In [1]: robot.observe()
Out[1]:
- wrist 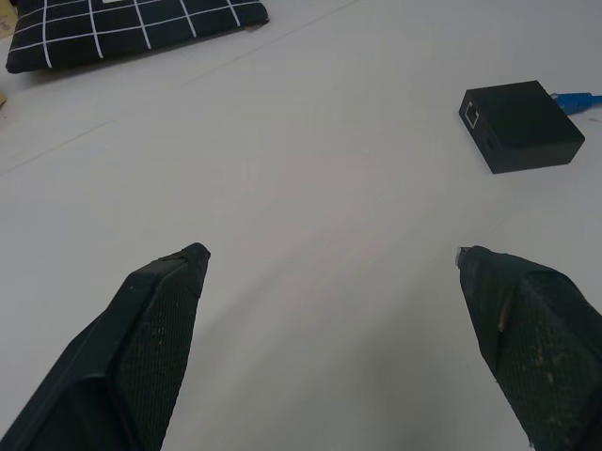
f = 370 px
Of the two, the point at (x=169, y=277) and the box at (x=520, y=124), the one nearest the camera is the point at (x=169, y=277).
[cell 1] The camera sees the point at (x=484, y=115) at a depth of 0.211 m.
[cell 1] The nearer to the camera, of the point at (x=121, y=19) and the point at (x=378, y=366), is the point at (x=378, y=366).
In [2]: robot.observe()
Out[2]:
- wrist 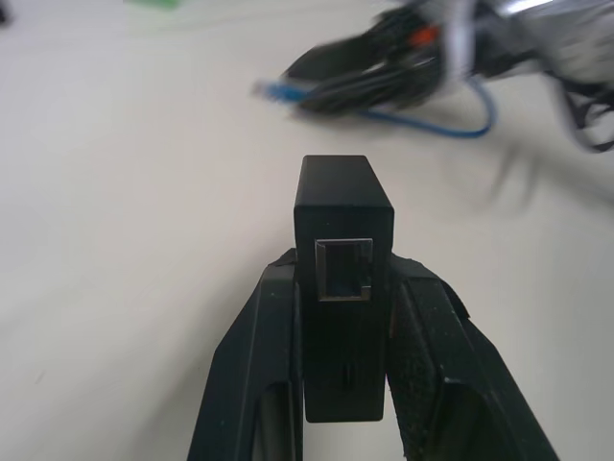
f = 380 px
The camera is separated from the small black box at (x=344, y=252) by 0.078 m.
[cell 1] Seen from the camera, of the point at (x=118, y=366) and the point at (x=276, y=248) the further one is the point at (x=276, y=248).
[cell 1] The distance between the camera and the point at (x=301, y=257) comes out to 0.187 m.
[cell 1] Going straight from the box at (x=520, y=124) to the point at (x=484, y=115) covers 0.019 m.
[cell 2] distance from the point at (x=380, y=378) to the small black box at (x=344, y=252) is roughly 0.031 m
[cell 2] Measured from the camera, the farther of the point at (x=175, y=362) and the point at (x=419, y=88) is the point at (x=419, y=88).
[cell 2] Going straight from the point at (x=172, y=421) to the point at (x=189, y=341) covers 0.028 m.
